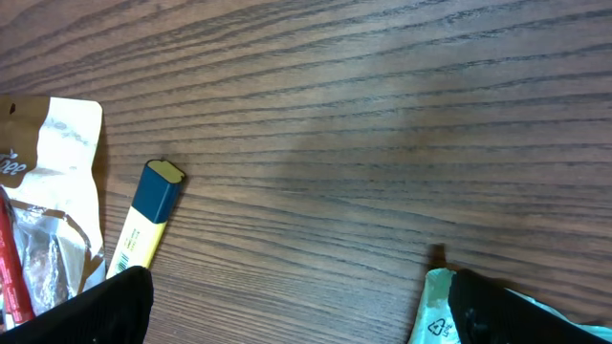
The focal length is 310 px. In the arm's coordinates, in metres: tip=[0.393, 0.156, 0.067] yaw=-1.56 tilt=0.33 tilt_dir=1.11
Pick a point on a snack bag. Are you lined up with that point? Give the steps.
Snack bag: at (50, 125)
Where the gripper would land: (345, 199)
Error right in the image ≈ -0.200 m
Error up in the image ≈ 0.031 m
Image right, in the arm's axes = (cos(yaw), sin(yaw)) = (cos(-1.56), sin(-1.56)) = (0.011, -1.000)
Image up, in the arm's axes = (-sin(yaw), cos(yaw)) = (1.000, 0.011)
Move = error right · image right + error up · image up = -0.200 · (0.011, -1.000) + 0.031 · (1.000, 0.011) = (0.029, 0.200) m
Goal = tip + move = (0.393, 0.156) + (0.029, 0.200) = (0.422, 0.356) m
Distance to move = √(0.029² + 0.200²) = 0.202 m
Lined up (within 0.02 m)? 0.202 ≥ 0.02, so no
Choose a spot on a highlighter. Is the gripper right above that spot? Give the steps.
Highlighter: at (163, 177)
Where the gripper would land: (345, 199)
Error right in the image ≈ -0.106 m
Error up in the image ≈ 0.005 m
Image right, in the arm's axes = (cos(yaw), sin(yaw)) = (cos(-1.56), sin(-1.56)) = (0.011, -1.000)
Image up, in the arm's axes = (-sin(yaw), cos(yaw)) = (1.000, 0.011)
Move = error right · image right + error up · image up = -0.106 · (0.011, -1.000) + 0.005 · (1.000, 0.011) = (0.004, 0.106) m
Goal = tip + move = (0.393, 0.156) + (0.004, 0.106) = (0.397, 0.262) m
Distance to move = √(0.004² + 0.106²) = 0.106 m
Lined up (within 0.02 m)? 0.106 ≥ 0.02, so no
